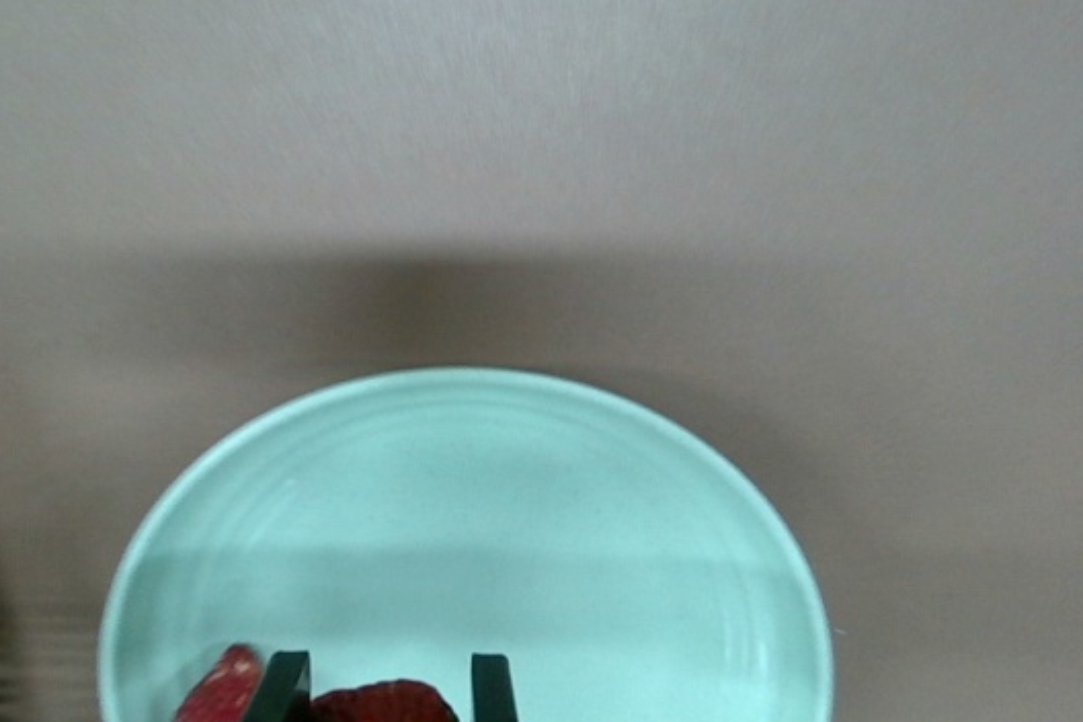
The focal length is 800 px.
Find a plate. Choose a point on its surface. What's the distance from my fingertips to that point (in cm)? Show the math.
Where the fingertips would meet: pixel (387, 699), depth ≈ 16.4 cm
Plate: pixel (400, 524), depth ≈ 22.2 cm
Forward = object depth - fingertip depth = 22.2 - 16.4 = 5.8 cm
Right of the fingertips ≈ 0.0 cm
Down from the fingertips ≈ -2.7 cm
Total distance = sqrt(forward^2 + right^2 + down^2) = sqrt(5.8^2 + 0.0^2 + (-2.7)^2) = 6.4 cm
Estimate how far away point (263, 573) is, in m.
0.227
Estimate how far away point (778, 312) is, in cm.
20.5
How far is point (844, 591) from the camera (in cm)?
22.8
